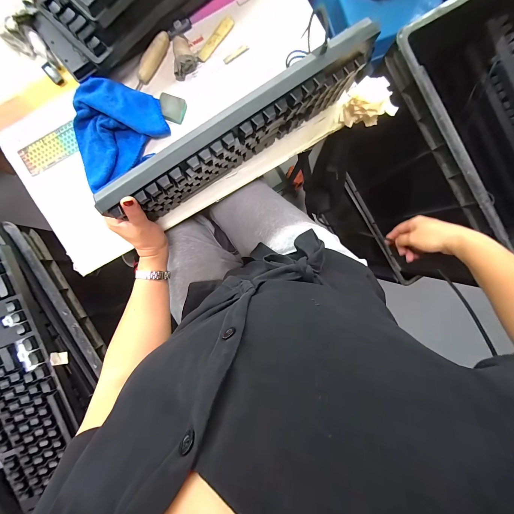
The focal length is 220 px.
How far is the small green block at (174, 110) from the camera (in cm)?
40.8
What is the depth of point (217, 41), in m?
0.41
